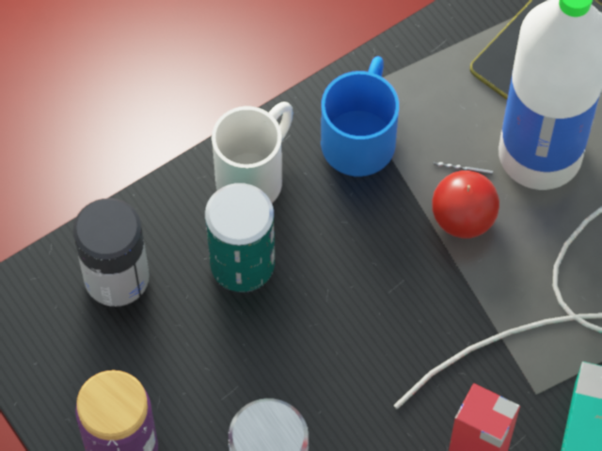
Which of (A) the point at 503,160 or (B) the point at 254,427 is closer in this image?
(B) the point at 254,427

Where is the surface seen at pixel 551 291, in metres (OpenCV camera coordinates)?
(0.254, 0.067, 2.088)

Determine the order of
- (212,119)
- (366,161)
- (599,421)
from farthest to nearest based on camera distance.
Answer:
(212,119) > (366,161) > (599,421)

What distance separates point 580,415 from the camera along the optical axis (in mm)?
1971

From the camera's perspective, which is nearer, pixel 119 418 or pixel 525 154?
pixel 119 418

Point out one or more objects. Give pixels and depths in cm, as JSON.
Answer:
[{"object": "can", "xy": [241, 237], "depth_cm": 198.2}, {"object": "jar", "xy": [116, 414], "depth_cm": 189.1}]

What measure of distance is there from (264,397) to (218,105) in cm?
110.4

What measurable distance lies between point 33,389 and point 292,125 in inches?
15.48

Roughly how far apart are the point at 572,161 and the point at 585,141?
0.086ft

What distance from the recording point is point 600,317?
6.799ft

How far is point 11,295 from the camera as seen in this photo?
2088mm

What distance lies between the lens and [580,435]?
196.2cm

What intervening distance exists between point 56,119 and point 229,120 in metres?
1.038

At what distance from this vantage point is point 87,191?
3022 mm

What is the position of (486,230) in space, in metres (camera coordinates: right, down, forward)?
(0.189, 0.005, 2.093)

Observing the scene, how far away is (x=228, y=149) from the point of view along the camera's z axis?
2129 millimetres

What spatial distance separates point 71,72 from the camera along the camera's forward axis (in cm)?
310.8

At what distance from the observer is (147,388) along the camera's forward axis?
204.5 centimetres
